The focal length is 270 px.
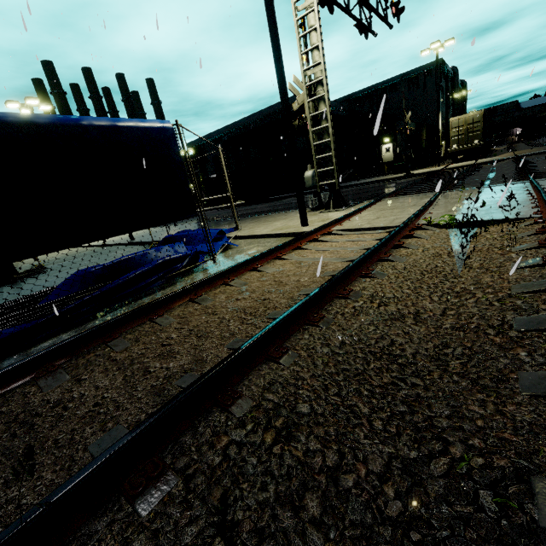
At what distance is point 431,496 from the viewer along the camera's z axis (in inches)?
49.4

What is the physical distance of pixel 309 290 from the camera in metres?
3.59

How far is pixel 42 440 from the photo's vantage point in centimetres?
195

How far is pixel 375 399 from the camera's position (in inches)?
71.6

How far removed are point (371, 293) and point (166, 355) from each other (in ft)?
7.67

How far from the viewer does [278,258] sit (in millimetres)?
5555

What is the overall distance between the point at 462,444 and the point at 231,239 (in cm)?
809

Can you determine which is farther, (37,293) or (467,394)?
(37,293)

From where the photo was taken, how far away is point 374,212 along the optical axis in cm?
851

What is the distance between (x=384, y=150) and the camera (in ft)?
134

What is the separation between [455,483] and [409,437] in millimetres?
293

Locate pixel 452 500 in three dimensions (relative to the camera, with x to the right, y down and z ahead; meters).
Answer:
(0.80, 1.01, 1.21)

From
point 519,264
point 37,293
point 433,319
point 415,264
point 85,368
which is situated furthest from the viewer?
point 37,293

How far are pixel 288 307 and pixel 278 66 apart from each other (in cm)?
715

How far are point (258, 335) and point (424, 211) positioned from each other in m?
6.54

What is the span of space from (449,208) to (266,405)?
724 centimetres

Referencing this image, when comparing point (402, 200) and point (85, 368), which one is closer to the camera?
point (85, 368)

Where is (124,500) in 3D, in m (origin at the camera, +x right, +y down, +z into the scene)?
(-0.77, 1.17, 1.40)

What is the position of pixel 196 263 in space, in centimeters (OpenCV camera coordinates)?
(-186, -24, 666)

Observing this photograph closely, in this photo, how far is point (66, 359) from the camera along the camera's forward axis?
9.71 ft

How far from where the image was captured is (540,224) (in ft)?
14.3

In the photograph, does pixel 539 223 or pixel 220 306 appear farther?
pixel 539 223

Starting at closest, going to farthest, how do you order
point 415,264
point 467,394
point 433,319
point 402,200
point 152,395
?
point 467,394, point 152,395, point 433,319, point 415,264, point 402,200
